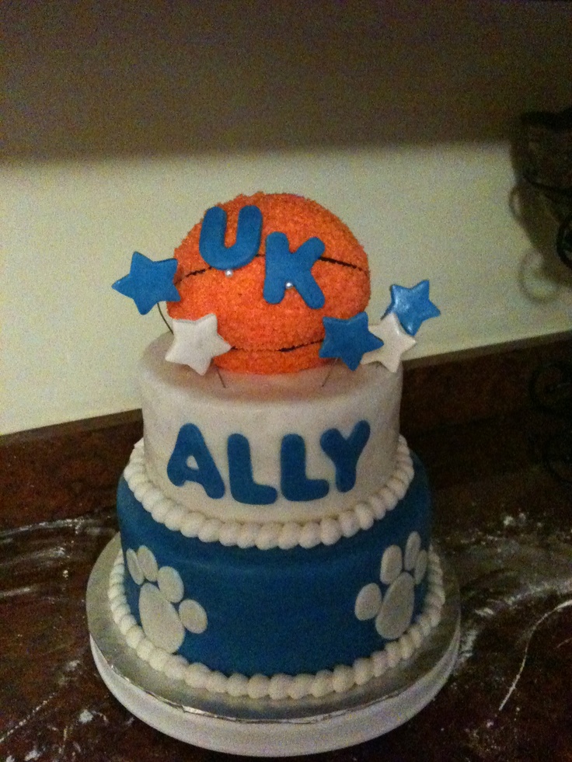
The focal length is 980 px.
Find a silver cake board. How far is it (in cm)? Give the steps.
Position in the image: (266, 715)
Edges: (105, 681), (428, 700)
Apparent span = √((428 − 105)² + (700 − 681)²) = 324 px
Real span ≈ 26.6 cm
Distance from the camera = focal length × real span ÷ apparent span = 980 × 26.6 ÷ 324 = 80.5 cm
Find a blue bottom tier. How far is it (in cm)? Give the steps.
Position in the image: (278, 591)
Edges: (127, 596), (425, 584)
Apparent span = √((425 − 127)² + (596 − 584)²) = 298 px
Real span ≈ 24.6 cm
Distance from the camera = focal length × real span ÷ apparent span = 980 × 24.6 ÷ 298 = 80.9 cm
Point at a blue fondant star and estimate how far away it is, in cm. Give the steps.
Position in the image: (148, 282)
Edges: (112, 287), (172, 278)
Apparent span = √((172 − 112)² + (287 − 278)²) = 61 px
Real span ≈ 4.9 cm
Distance from the camera = focal length × real span ÷ apparent span = 980 × 4.9 ÷ 61 = 78.7 cm
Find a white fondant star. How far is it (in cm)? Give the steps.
Position in the image: (197, 343)
Edges: (165, 359), (216, 332)
Apparent span = √((216 − 165)² + (359 − 332)²) = 58 px
Real span ≈ 4.5 cm
Distance from the camera = focal length × real span ÷ apparent span = 980 × 4.5 ÷ 58 = 76.0 cm
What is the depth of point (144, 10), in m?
0.96
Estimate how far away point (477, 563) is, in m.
1.03
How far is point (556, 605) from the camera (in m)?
0.97
